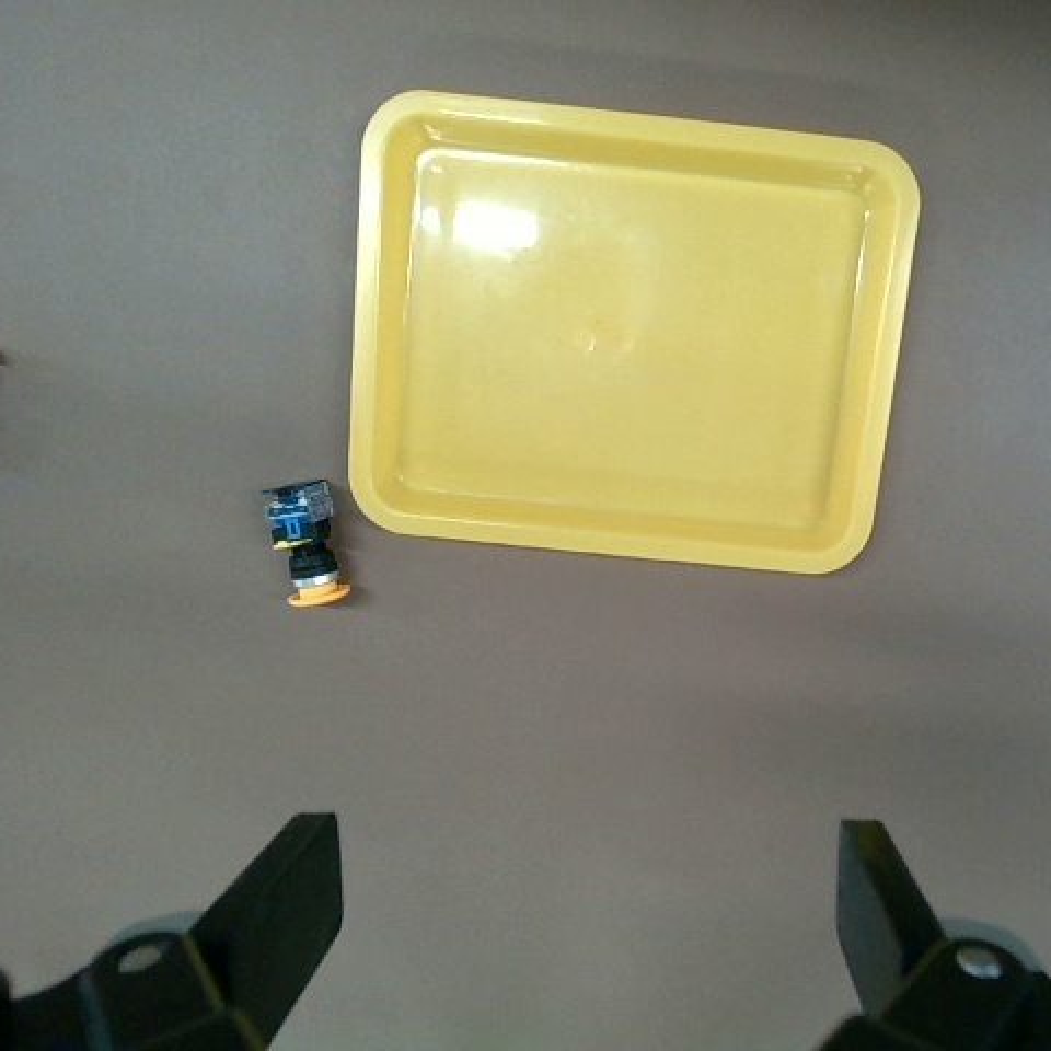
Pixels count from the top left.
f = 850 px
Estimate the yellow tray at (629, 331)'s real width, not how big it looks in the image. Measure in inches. Approximately 13.2 in.
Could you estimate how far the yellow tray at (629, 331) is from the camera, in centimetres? About 54.4 cm from the camera.
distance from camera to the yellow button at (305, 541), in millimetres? 538 mm.
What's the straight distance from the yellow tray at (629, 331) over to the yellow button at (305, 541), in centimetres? The distance is about 24.6 cm.
